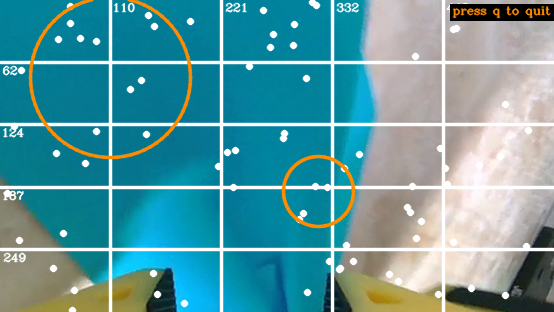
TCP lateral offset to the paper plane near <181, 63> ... left: 1.5 centimeters
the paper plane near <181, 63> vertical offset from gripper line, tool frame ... up: 3.6 centimeters
